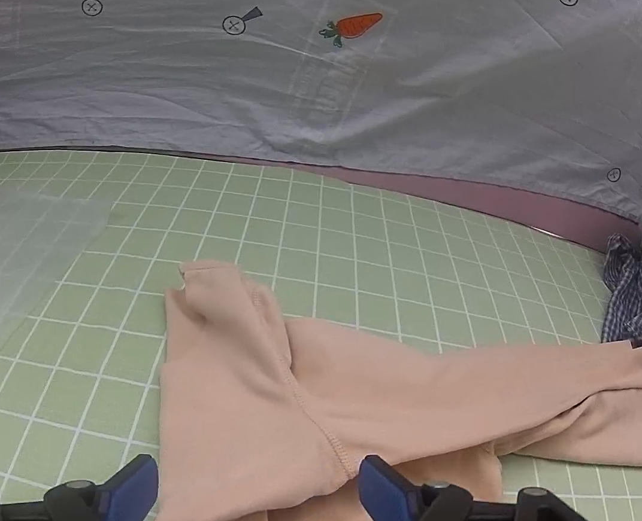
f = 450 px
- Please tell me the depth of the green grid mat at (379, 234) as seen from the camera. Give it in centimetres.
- 49.7 centimetres
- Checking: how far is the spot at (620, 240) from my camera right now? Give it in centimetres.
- 56.3 centimetres
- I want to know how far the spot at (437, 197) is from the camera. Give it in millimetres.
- 598 millimetres
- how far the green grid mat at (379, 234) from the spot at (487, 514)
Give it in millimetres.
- 423 millimetres
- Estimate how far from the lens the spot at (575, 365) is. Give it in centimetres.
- 38.4 centimetres
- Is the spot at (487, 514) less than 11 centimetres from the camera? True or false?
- true
